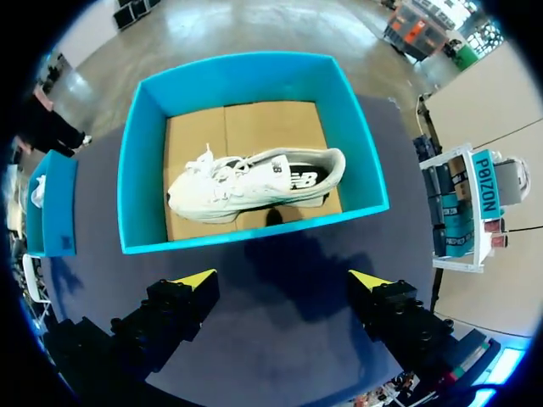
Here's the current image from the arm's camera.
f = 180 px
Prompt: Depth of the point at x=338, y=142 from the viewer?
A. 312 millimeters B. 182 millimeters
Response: A.

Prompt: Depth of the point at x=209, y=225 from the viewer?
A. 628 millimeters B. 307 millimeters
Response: B.

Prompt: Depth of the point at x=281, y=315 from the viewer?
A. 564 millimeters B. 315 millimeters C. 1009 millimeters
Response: B.

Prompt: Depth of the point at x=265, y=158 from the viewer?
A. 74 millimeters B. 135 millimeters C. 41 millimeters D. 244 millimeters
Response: D.

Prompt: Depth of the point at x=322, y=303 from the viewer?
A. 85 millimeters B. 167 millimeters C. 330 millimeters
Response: C.

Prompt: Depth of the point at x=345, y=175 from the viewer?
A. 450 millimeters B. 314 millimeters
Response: B.

